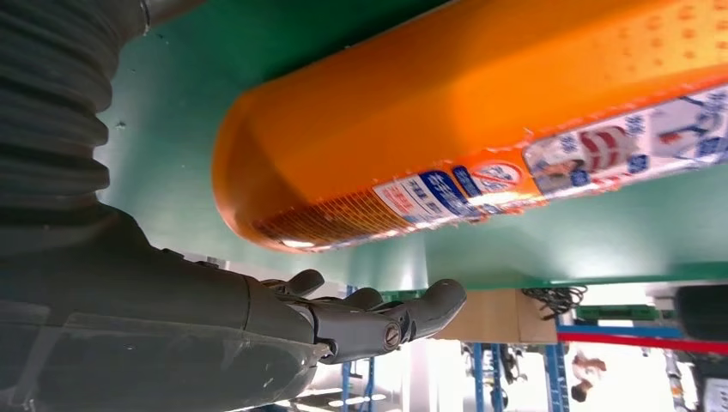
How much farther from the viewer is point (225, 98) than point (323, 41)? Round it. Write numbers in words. Four centimetres.
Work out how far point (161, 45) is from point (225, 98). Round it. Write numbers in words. Four centimetres.
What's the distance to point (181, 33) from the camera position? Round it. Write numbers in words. Fifteen centimetres.
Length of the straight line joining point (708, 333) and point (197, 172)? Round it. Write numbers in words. Ninety-one centimetres.
